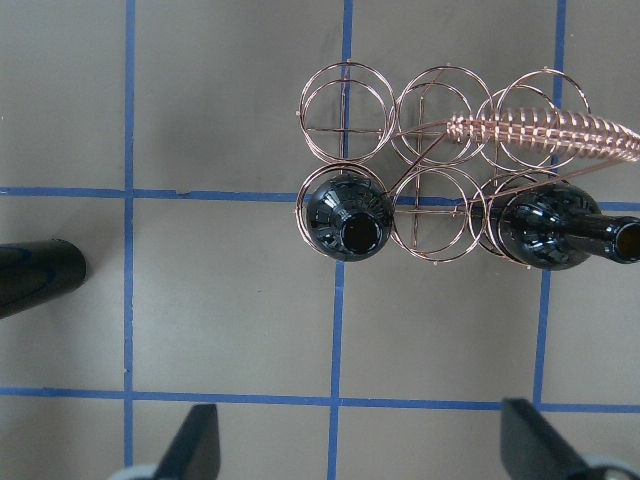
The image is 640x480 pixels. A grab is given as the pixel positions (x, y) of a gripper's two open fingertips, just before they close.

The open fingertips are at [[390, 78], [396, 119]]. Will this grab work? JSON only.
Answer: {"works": false, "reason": "finger_hits_object"}

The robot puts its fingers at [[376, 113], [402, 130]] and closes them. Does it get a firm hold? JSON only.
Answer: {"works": true}

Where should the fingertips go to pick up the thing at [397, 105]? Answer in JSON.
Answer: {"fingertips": [[370, 101], [408, 121]]}

